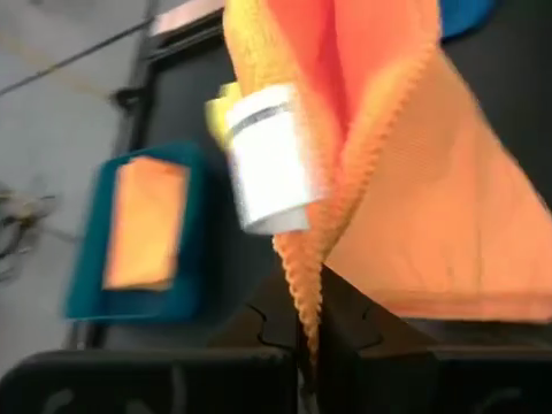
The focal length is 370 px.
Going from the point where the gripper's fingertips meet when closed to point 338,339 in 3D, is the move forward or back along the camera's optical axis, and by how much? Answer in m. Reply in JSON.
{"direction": "back", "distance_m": 0.043}

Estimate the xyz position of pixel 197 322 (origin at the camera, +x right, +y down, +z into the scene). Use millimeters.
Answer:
(-101, 148, 471)

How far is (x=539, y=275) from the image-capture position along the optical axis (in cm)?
30.7

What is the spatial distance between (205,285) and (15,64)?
3.96 metres

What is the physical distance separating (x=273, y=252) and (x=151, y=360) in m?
0.44

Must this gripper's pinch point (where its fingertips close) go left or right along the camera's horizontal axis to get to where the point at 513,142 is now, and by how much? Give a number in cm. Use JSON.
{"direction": "right", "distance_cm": 24.3}

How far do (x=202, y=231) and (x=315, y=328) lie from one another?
443 mm

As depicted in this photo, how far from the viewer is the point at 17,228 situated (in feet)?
7.61

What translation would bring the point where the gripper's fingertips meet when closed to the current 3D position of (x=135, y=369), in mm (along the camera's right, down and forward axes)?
(-20, -5, -75)

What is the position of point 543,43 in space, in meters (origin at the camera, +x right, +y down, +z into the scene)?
(0.301, -0.185, 0.428)

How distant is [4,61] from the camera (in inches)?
137.23

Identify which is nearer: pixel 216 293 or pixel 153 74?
pixel 216 293

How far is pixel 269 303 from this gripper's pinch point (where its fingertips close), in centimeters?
3.6

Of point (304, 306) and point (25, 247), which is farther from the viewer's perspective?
point (25, 247)

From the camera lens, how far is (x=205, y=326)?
46.3 centimetres

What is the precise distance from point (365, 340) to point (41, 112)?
11.181ft

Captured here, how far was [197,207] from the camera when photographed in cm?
50.5

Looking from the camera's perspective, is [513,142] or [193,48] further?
[193,48]

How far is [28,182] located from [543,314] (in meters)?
2.94

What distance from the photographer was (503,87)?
42.7cm

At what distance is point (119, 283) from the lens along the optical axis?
50.3cm

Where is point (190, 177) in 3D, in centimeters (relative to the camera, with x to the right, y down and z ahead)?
(-11.6, -3.9, 49.8)

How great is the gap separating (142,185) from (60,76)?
302.8 cm

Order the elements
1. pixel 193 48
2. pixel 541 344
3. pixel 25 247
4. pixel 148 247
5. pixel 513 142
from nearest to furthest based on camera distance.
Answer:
pixel 541 344 < pixel 513 142 < pixel 148 247 < pixel 193 48 < pixel 25 247

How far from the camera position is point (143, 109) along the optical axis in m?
0.70

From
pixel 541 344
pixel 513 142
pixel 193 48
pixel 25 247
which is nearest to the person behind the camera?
pixel 541 344

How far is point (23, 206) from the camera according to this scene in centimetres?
240.2
